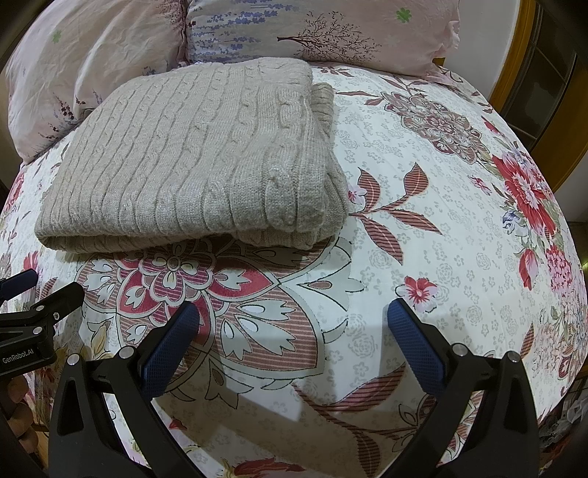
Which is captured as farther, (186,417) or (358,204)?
(358,204)

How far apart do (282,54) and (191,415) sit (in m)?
0.375

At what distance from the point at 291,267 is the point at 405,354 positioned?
7.1 cm

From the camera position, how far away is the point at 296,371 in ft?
0.300

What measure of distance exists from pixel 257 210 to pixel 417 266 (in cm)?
9.3

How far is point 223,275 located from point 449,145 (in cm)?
23.1

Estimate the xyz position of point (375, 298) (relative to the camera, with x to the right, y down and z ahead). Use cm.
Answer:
(4.1, 3.0, 10.8)

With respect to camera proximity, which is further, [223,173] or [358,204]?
[358,204]

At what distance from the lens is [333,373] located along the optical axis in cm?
9.0

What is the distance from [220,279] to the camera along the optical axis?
113 mm

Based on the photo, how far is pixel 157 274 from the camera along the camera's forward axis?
0.378 ft

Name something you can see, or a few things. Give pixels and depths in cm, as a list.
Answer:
- floral sheet (441, 220): 13.0 cm

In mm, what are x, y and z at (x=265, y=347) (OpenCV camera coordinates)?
(-14, 50, 97)

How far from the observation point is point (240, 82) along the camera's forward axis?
13.1cm

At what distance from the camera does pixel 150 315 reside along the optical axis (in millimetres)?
104

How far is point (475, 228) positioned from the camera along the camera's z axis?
0.128 m

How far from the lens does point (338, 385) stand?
0.088m

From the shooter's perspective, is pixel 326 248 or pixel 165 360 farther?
pixel 326 248
